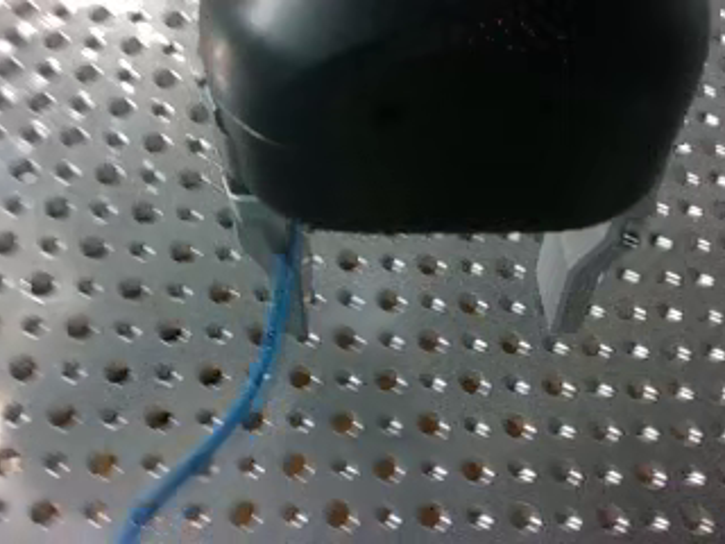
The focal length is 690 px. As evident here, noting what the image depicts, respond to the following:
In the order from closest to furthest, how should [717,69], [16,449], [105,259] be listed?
[16,449] < [105,259] < [717,69]

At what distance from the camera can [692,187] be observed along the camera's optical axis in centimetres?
26.3

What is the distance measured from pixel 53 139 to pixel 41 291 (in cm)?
5.7

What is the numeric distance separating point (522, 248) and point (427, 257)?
1.37 inches

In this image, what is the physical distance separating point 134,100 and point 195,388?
11.0cm

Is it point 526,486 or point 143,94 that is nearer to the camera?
point 526,486

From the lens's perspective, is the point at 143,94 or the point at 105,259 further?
the point at 143,94

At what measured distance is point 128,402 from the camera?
0.212m

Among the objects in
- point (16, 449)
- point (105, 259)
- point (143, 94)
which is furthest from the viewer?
point (143, 94)

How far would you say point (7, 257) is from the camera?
227mm

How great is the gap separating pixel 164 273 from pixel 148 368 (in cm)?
3.3

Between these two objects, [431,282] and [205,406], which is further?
[431,282]

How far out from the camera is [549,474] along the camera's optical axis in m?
0.215

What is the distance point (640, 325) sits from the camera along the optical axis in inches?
9.37

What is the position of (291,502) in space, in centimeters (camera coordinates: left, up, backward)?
(2.1, -6.9, -20.5)

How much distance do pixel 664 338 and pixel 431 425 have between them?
3.47 inches

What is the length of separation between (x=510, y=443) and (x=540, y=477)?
14 millimetres

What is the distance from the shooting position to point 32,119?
248mm

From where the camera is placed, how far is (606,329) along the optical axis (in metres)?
0.236

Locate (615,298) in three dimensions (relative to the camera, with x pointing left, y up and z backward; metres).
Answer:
(-0.089, -0.009, -0.241)

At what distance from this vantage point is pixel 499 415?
8.70 inches

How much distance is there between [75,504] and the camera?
19.9cm

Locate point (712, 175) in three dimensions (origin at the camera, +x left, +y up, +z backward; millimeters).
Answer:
(-136, 37, -267)
